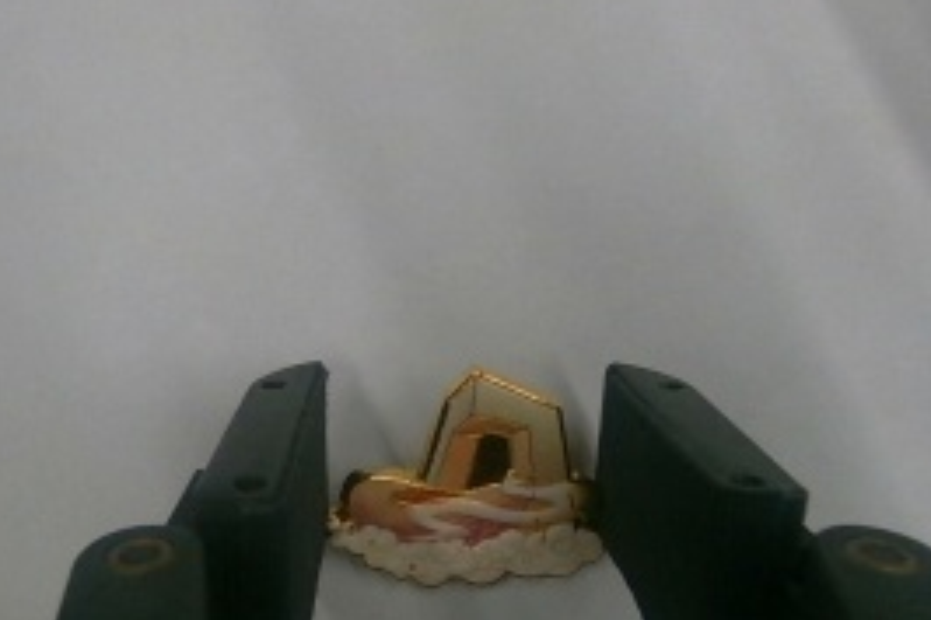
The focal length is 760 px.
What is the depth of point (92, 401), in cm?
11.1
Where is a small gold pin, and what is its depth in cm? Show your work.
Pixel: (470, 520)
Endpoints: (340, 494), (569, 465)
Apparent size = sqrt((569 - 340)^2 + (494 - 465)^2) = 231 px
True size: about 2.8 cm
Depth = focal length * true size / apparent size = 760 * 2.8 / 231 = 9.2 cm
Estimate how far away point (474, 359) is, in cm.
11.2
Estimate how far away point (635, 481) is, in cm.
8.3
